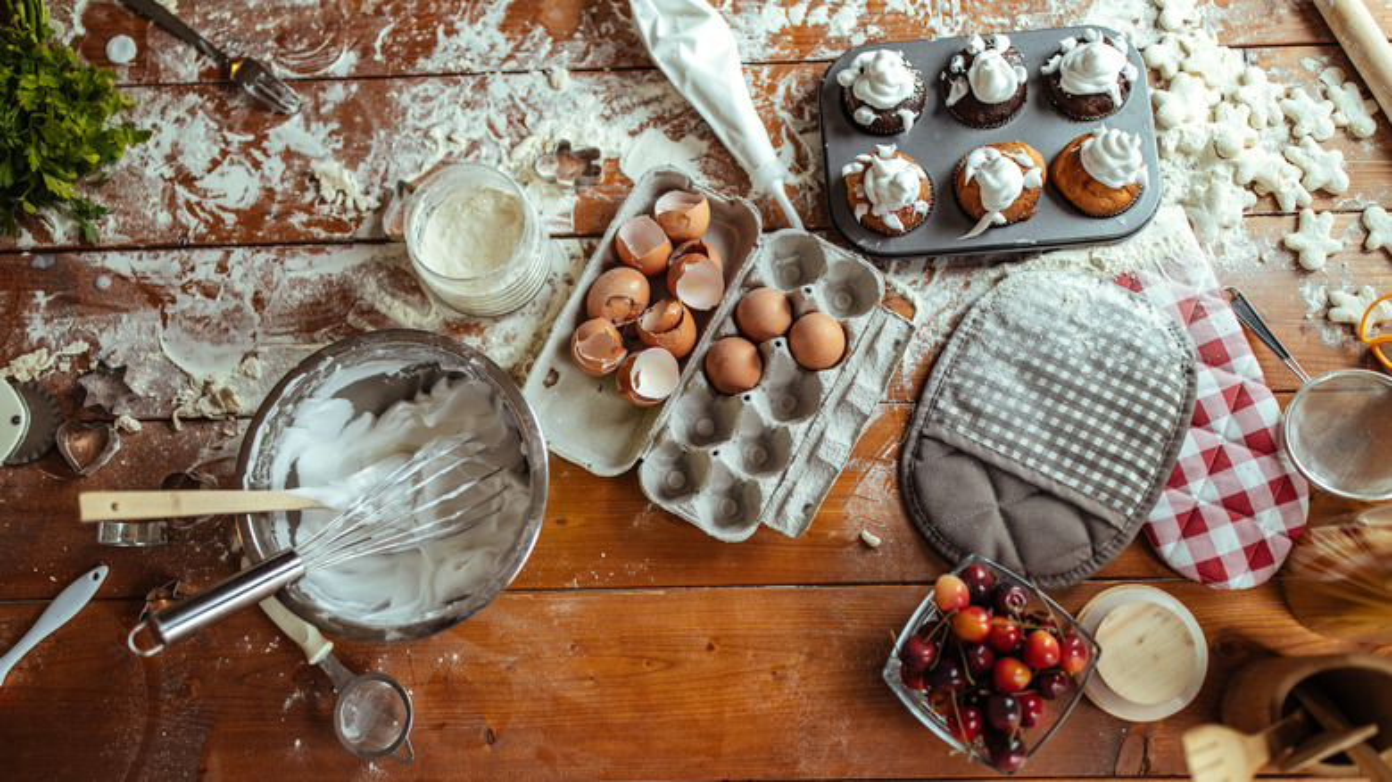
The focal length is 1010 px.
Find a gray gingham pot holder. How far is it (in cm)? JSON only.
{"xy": [1050, 427], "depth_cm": 86.1}
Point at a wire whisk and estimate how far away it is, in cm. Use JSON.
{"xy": [348, 536], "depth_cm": 75.3}
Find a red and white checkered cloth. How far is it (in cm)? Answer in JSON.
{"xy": [1221, 449], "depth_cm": 86.0}
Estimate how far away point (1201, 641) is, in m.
0.823
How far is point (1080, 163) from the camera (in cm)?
85.1
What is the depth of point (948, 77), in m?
0.878
